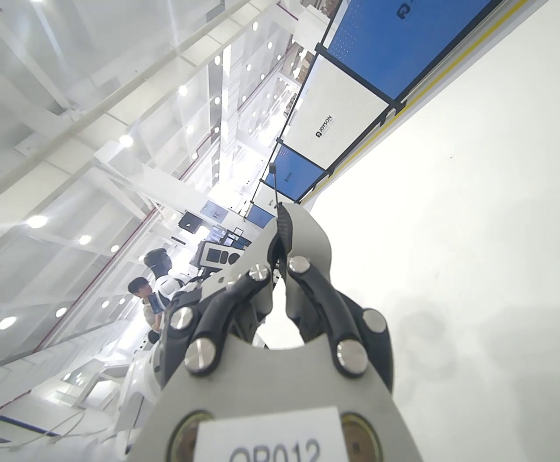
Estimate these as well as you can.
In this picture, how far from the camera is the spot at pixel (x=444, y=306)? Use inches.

Roughly 7.2 in

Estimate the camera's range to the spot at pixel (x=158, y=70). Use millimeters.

Roughly 3121 mm

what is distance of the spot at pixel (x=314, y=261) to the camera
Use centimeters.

Roughly 9.4 cm

